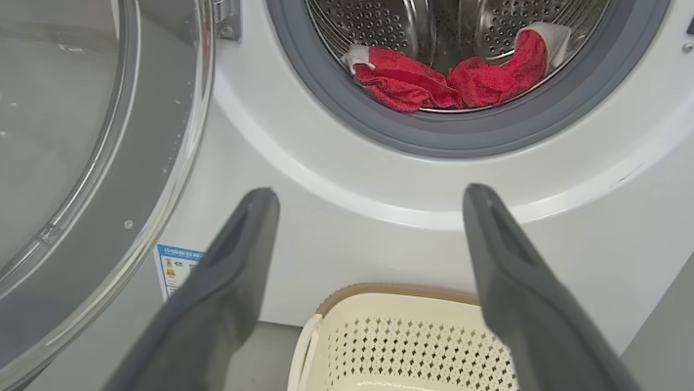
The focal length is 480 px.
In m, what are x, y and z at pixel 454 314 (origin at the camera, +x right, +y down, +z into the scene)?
(0.127, 0.139, 0.562)

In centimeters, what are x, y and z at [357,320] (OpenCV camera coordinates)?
(1.4, 14.7, 57.6)

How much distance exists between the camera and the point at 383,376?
1.995ft

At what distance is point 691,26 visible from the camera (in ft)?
1.20

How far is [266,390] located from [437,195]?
12.25 inches

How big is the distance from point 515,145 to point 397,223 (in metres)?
0.15

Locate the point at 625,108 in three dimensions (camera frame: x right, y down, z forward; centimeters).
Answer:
(25.6, -7.9, 41.7)

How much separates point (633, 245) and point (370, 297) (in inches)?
11.30

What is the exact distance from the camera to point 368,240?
54.6 centimetres

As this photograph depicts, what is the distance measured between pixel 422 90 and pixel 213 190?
0.24 m

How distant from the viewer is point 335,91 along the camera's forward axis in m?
0.46

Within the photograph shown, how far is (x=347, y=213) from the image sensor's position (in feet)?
1.75

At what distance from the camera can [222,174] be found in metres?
0.50

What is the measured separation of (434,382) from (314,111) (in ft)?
1.22

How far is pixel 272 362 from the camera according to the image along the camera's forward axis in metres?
0.62

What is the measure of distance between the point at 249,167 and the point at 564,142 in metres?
0.32

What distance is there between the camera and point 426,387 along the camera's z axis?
60.6 cm

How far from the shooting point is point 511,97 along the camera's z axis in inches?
19.12
